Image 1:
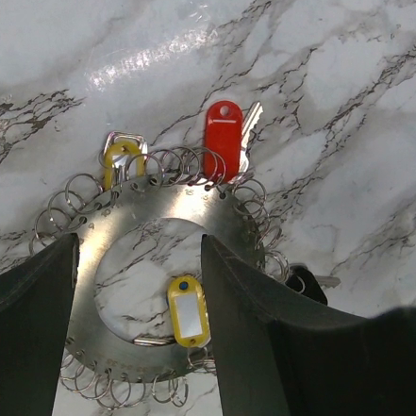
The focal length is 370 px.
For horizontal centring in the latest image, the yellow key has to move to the right.
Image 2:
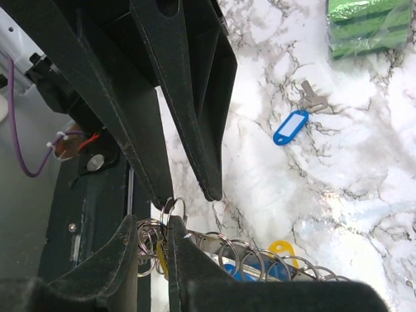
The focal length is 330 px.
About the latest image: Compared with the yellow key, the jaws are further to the left in the image.
